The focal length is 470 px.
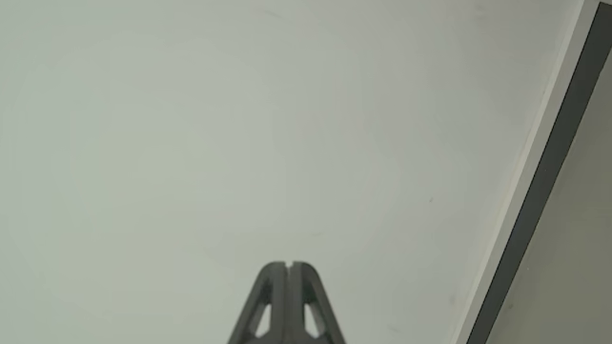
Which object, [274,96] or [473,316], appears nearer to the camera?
[274,96]

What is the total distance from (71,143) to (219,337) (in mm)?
427

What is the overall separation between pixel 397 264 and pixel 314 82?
348 millimetres

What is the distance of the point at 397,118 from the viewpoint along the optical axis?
0.707m

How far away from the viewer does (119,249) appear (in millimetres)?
754

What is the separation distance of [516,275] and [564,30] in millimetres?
412

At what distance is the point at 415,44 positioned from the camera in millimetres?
668

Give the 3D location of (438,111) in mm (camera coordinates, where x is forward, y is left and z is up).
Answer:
(708, -192, 86)

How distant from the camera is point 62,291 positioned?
2.541ft

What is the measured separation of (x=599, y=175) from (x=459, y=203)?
199 millimetres

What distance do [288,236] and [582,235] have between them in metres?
0.448

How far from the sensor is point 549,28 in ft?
2.217

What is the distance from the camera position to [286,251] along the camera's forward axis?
77.5 centimetres

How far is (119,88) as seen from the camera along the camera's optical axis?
0.655 m

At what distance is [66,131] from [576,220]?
76.4cm

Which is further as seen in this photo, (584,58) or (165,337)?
(165,337)

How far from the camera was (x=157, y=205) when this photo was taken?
72.7 cm

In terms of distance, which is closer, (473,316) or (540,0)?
(540,0)

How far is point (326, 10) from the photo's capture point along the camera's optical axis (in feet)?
2.103

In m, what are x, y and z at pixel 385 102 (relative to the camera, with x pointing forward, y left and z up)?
(0.696, -0.113, 0.098)

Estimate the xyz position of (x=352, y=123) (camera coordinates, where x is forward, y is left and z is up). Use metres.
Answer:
(0.703, -0.067, 0.070)
